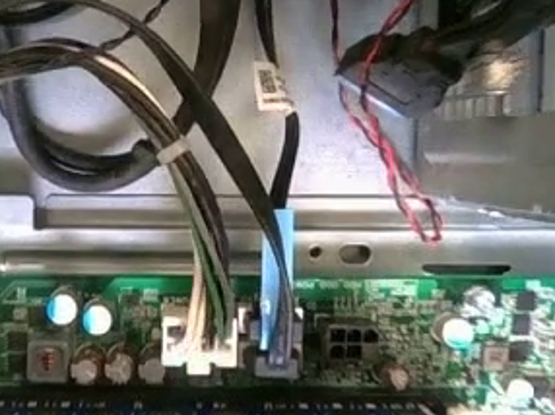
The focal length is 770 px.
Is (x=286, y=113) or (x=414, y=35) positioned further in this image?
(x=286, y=113)

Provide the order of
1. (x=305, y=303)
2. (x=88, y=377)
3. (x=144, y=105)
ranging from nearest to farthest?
(x=144, y=105) → (x=88, y=377) → (x=305, y=303)

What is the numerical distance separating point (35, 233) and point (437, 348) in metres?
0.117

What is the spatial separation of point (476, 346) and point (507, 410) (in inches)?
0.81

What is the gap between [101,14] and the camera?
0.691 feet

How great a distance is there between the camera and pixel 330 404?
0.205 meters

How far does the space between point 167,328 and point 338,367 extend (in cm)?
5.3

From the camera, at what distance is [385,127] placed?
0.229 m

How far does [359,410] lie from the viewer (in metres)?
0.203

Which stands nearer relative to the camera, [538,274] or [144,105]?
[144,105]

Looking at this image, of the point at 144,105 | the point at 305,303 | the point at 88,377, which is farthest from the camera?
the point at 305,303

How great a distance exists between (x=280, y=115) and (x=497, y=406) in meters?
0.102

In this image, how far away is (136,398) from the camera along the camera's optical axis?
0.199m

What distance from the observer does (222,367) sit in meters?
0.195

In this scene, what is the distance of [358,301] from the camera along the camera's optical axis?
0.714 ft

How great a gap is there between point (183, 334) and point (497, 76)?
91mm

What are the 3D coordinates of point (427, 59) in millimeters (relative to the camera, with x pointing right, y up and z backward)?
(32, 32, -172)

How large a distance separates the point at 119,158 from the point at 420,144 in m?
0.085

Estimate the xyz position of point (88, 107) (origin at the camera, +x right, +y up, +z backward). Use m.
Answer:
(-0.054, 0.029, -0.215)

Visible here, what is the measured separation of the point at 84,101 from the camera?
214mm

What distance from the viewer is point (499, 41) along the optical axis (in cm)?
15.3

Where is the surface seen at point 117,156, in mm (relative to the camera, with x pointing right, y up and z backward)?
(-45, 14, -212)

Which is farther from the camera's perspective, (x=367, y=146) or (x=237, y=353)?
(x=367, y=146)
